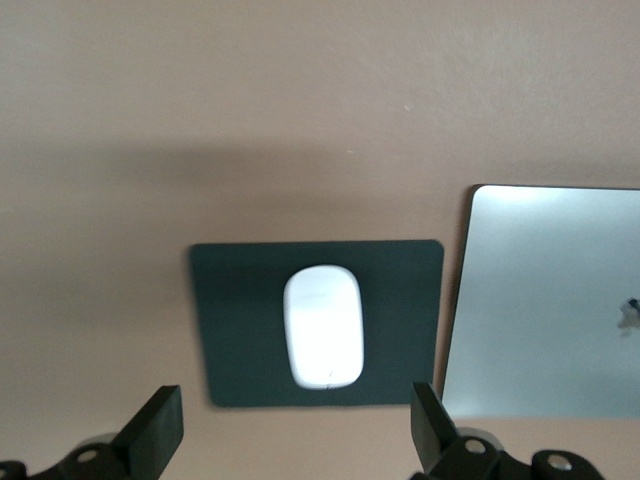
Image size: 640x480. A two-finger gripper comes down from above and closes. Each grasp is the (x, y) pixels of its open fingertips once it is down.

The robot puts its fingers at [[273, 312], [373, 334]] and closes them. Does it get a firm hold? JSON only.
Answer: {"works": true}

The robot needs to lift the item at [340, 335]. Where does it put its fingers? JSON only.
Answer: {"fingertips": [[275, 330], [374, 323]]}

